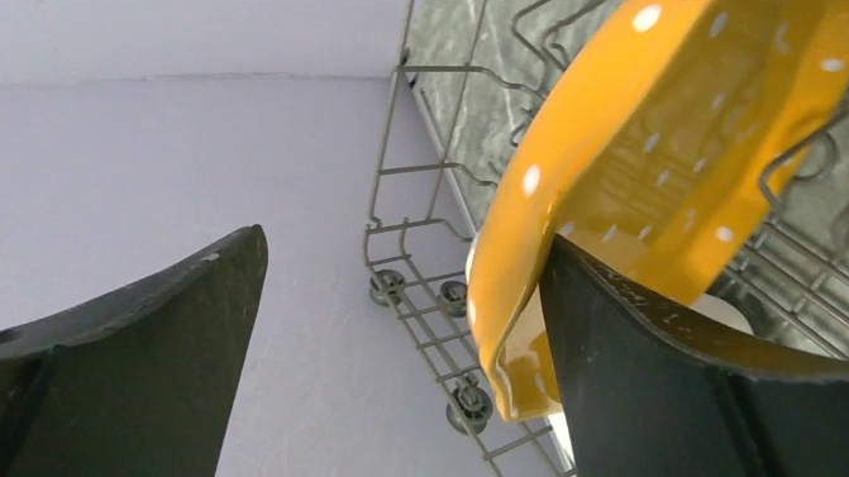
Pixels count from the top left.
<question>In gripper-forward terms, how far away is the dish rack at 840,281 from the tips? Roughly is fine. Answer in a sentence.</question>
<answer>Counting only the direction the gripper points, the dish rack at 840,281 is ahead of the jaw tips by 3 cm.</answer>
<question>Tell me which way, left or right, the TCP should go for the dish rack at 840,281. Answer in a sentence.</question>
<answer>To grasp the dish rack at 840,281, the jaws have to slide right.</answer>
